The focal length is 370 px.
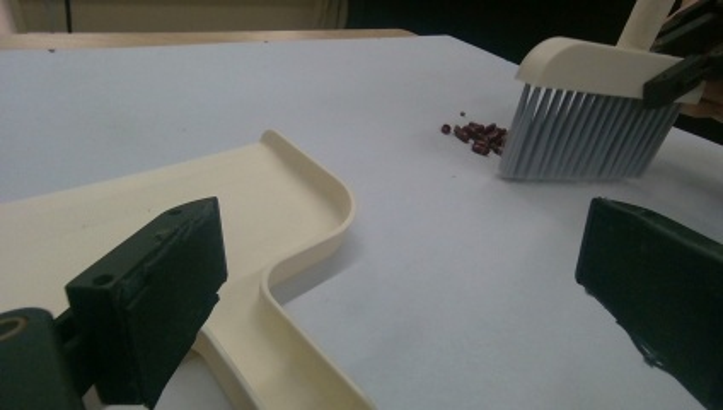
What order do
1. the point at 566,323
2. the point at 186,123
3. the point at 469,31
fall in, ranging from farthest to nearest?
the point at 469,31 > the point at 186,123 > the point at 566,323

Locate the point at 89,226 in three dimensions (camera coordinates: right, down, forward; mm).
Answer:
(-120, 9, 162)

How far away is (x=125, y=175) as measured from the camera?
0.195m

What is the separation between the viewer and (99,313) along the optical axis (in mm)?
56

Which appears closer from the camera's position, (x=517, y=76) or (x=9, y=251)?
(x=9, y=251)

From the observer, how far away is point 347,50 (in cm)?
47.0

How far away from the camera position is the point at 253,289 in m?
0.155

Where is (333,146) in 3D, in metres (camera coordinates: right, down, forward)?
(-0.020, -0.043, 0.268)

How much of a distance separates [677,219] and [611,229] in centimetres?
28.6

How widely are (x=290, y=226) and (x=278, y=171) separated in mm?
46

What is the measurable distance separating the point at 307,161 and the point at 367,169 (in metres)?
0.053

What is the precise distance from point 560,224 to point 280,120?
0.213 m

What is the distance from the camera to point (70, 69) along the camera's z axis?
27.4 centimetres

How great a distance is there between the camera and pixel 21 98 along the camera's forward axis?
0.755ft

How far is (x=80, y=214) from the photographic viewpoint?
0.543ft

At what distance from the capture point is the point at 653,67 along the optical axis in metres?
0.255

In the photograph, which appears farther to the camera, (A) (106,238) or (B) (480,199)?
(B) (480,199)
